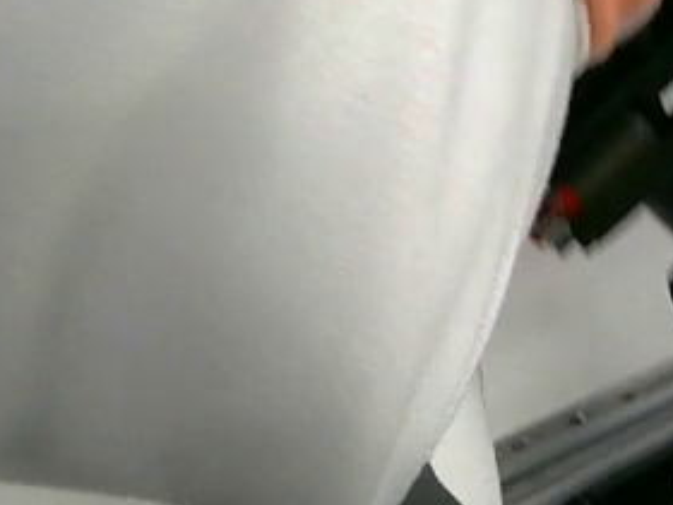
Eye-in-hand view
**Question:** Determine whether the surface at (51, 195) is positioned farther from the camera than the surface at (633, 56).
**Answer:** no

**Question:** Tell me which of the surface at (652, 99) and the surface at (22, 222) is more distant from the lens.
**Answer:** surface at (652, 99)

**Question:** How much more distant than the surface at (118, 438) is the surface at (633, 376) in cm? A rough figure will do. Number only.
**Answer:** 42

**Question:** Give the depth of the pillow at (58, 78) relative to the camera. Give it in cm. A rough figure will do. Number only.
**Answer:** 10

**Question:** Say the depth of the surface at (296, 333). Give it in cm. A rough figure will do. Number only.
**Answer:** 10

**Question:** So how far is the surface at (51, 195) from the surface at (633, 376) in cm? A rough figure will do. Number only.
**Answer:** 47

